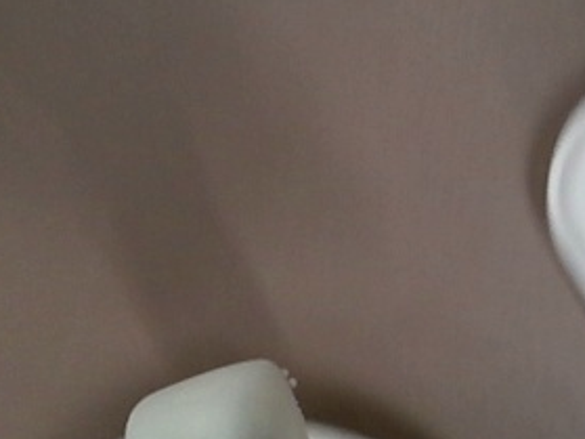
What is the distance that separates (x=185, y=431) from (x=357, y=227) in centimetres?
11.4

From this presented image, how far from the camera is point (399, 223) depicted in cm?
26.0

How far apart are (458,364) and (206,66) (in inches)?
4.95

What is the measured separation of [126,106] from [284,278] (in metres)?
0.08

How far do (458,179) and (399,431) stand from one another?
0.279 ft

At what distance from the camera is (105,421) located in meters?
0.28

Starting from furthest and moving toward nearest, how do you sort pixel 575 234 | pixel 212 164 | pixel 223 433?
pixel 212 164 → pixel 575 234 → pixel 223 433

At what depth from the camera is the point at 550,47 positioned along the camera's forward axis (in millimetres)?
246

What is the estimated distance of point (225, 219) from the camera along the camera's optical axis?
26.8 centimetres

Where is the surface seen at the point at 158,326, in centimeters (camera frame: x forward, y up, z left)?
(27.7, -3.7, 4.6)

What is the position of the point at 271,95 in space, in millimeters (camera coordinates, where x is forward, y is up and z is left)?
(261, 39, 7)

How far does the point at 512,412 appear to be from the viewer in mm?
261

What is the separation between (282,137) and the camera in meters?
0.26

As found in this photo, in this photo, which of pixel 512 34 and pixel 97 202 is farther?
pixel 97 202

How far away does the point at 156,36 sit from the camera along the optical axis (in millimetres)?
264

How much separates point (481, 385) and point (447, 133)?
82 mm

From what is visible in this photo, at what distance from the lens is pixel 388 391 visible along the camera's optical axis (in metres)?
0.27

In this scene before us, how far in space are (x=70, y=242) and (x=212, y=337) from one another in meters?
0.06

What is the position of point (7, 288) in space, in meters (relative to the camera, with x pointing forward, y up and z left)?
(0.284, -0.024, 0.100)

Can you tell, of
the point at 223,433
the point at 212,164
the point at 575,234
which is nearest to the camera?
the point at 223,433

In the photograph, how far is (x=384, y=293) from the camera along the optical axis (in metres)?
0.26

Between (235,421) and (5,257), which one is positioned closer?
(235,421)

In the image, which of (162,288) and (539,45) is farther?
(162,288)
